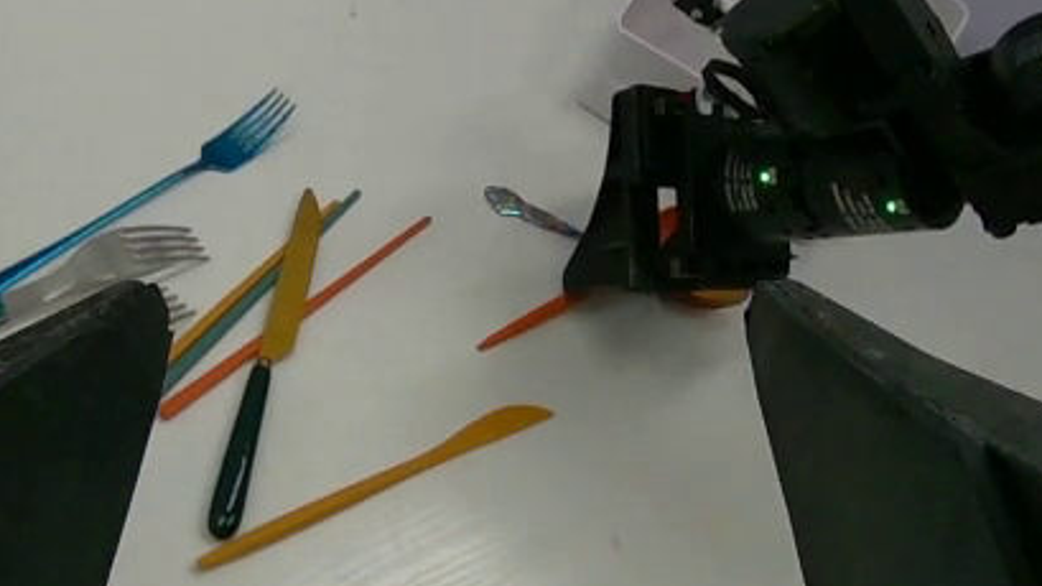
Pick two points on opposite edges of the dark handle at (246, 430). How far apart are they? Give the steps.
Physical size ≈ 8.2 cm
Edge pixels: (219, 539), (264, 361)
Size in pixels = √((264 − 219)² + (539 − 361)²) = 184 px
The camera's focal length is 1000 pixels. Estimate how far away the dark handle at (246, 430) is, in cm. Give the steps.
Depth = focal length × physical size ÷ size in pixels = 1000 × 8.2 ÷ 184 = 44.6 cm
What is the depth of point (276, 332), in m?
0.476
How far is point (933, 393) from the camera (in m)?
0.096
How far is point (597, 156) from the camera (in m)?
0.646
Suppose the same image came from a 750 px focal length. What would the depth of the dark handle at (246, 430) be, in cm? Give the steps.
Depth = focal length × physical size ÷ size in pixels = 750 × 8.2 ÷ 184 = 33.4 cm
